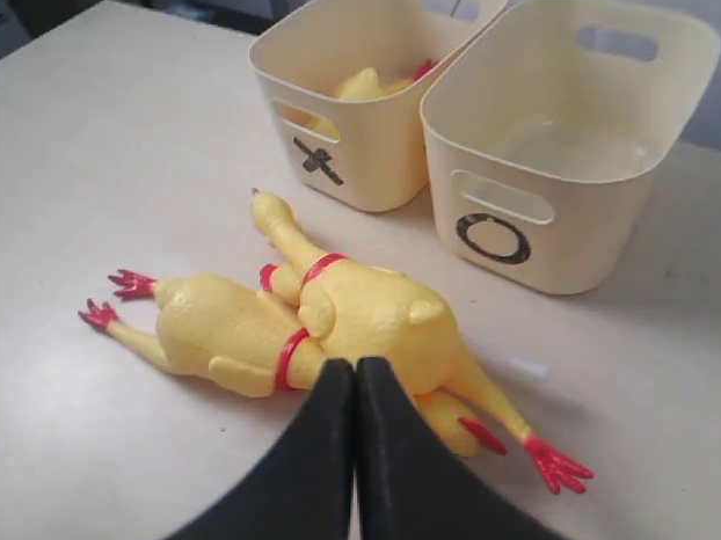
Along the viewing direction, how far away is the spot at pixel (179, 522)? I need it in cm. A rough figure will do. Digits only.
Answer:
41
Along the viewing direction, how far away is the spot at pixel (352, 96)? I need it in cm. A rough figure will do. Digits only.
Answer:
57
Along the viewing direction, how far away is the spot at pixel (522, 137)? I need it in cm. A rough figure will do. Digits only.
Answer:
61
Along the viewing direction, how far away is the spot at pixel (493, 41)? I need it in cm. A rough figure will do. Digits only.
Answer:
51
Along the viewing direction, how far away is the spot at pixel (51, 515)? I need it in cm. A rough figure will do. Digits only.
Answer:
42
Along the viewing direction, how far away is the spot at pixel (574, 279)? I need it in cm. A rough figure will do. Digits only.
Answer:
46
